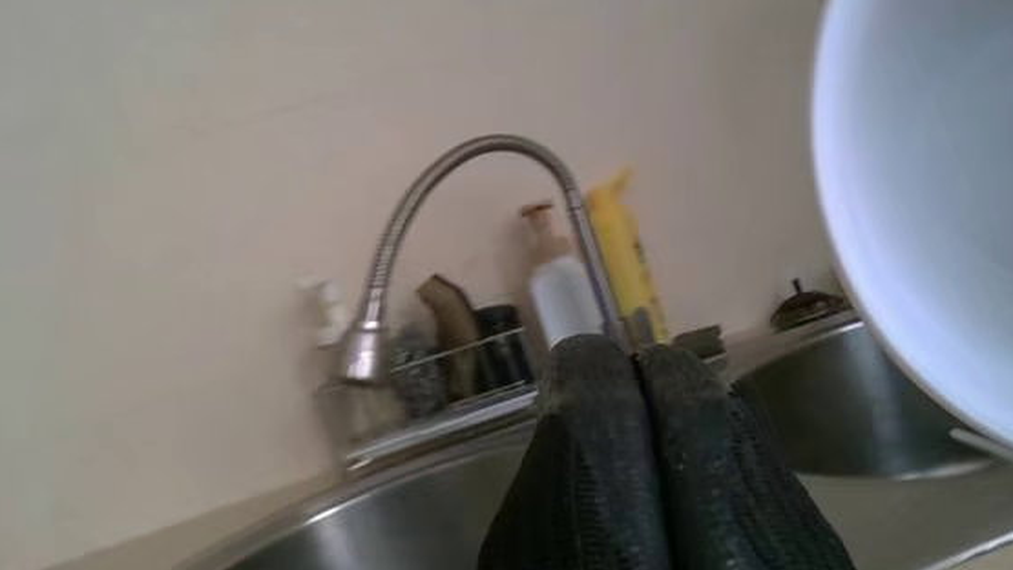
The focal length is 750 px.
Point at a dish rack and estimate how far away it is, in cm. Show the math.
Location: (371, 430)
Edges: (327, 430), (534, 370)
Span in pixels = sqrt((534 - 327)^2 + (430 - 370)^2) = 216 px
Real span: about 18.8 cm
Depth = focal length * real span / span in pixels = 750 * 18.8 / 216 = 65.3 cm
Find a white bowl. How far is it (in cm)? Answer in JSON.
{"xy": [988, 101], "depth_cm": 15.3}
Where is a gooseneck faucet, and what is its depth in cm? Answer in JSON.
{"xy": [364, 364], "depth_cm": 46.3}
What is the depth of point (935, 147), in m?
0.150
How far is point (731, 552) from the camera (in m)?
0.061
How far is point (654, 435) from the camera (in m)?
0.074
